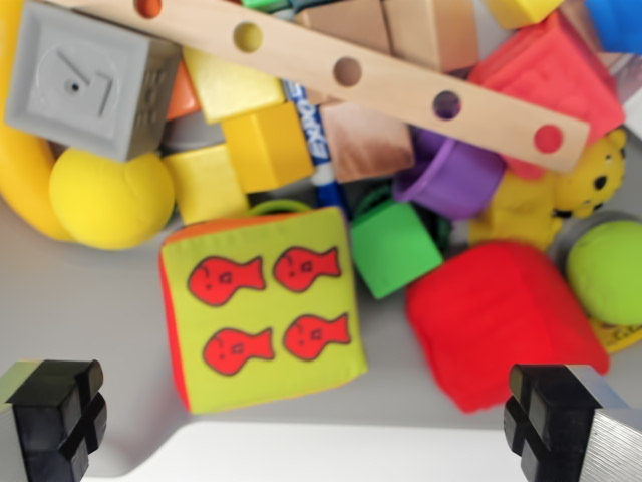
Query: From the camera's view, does putting your hand on the left side of the soft fabric cube located at (x=259, y=288) and pushing move the soft fabric cube located at (x=259, y=288) toward the yellow ball?
Result: no
Query: If we keep only the pixel columns to the left of the yellow ball's center, is the small green cube located at (x=395, y=251)'s center kept?
Result: no
Query: Which side of the small green cube located at (x=395, y=251) would I tap, left or right as seen in the image, to move it closer to the soft fabric cube located at (x=259, y=288)?
Result: right
Query: If this photo were rotated 180 degrees, which would then sit nearer the bottom edge, the soft fabric cube located at (x=259, y=288) or the yellow ball?
Result: the yellow ball
